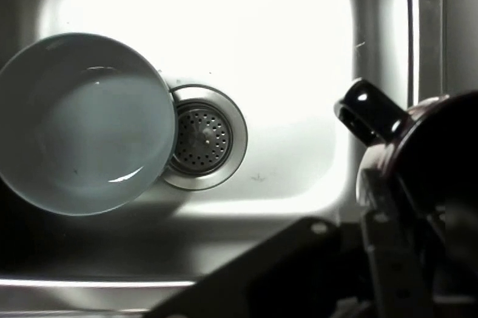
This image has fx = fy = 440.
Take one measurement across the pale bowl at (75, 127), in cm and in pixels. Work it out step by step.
Real span ≈ 18.0 cm
Edge pixels: (34, 43), (123, 204)
Span in pixels = √((123 - 34)² + (204 - 43)²) = 184 px
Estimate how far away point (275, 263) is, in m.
0.105
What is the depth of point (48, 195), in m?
0.452
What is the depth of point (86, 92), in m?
0.492
